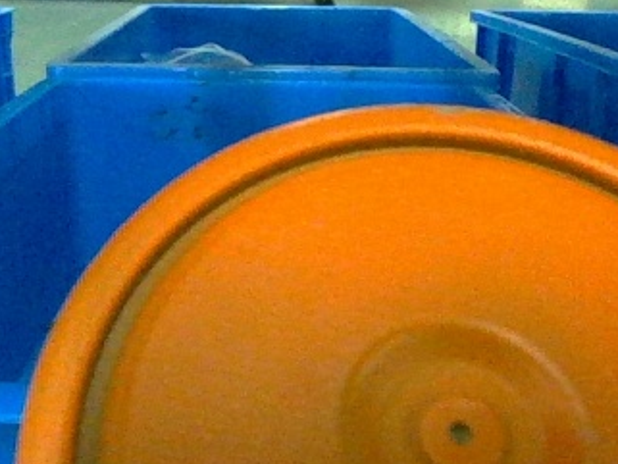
Along the viewing direction, how far away is the round orange cap at (453, 420) (millimetres)?
93
whether the point at (230, 461) is farther from the viewer than the point at (268, 31)
Return a boolean.
False
Is the point at (272, 112) nearer the camera than the point at (536, 395), or is it the reverse?
point at (536, 395)
How far away from the viewer does the point at (426, 432) sit (millimetres)?
92
From where the camera stands, is the point at (137, 120) or the point at (443, 51) closer?
point at (137, 120)
Roughly how far is the round orange cap at (453, 420) from the point at (230, 461) in the actual scene (millimetres)?
27
